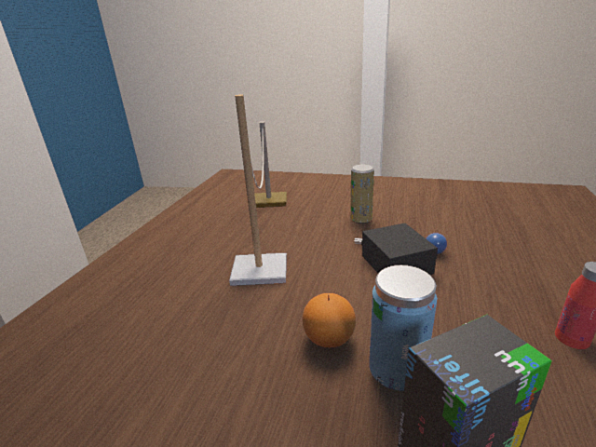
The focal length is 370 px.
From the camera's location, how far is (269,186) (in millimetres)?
1017

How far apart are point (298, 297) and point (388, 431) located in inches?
10.78

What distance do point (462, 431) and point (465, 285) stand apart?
1.413ft

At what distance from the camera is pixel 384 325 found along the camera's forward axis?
43.9cm

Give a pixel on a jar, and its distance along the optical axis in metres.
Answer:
(399, 320), 0.422 metres

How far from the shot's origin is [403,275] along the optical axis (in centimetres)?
45.0

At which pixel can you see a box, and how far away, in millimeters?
(398, 249), 676 millimeters

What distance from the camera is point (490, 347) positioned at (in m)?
0.306

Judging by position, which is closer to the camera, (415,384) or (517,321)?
(415,384)

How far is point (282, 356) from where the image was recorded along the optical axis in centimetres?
54.0

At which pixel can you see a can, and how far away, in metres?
(361,194), 0.859 metres

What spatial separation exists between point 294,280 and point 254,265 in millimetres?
87

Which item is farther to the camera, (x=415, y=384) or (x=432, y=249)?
(x=432, y=249)

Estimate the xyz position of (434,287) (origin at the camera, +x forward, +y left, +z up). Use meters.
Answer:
(0.427, -0.157, -0.073)

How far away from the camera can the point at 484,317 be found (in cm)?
33.9

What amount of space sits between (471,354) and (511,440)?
0.098m

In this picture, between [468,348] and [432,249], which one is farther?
[432,249]

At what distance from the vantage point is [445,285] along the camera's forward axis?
668 mm

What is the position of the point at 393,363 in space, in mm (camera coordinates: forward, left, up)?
(454, -117, -171)

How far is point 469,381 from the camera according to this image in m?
0.279
